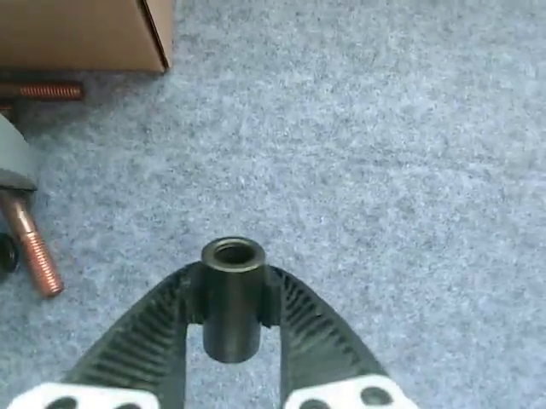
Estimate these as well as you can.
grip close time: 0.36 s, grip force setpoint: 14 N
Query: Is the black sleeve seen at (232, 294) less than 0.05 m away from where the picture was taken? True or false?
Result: false
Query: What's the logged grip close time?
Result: The grip close time is 0.36 s.
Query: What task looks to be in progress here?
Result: Gripping a dark cylindrical sleeve
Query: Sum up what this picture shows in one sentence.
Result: A wrist-camera view of a gripper with a dark hollow cylinder between its fingers, over a grey felt-like surface with copper-coloured threaded parts and a brown box at the left.
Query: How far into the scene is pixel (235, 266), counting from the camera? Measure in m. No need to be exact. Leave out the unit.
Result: 0.11
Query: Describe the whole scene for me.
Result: A two-finger gripper comes in from the bottom of the frame with a dark hollow cylinder between its dark finger tips. Below is a mottled grey felt-like surface, mostly empty on the right. Along the left side are a cardboard-coloured box, copper-coloured threaded rods or bolts, and a grey part that is partly cut off.
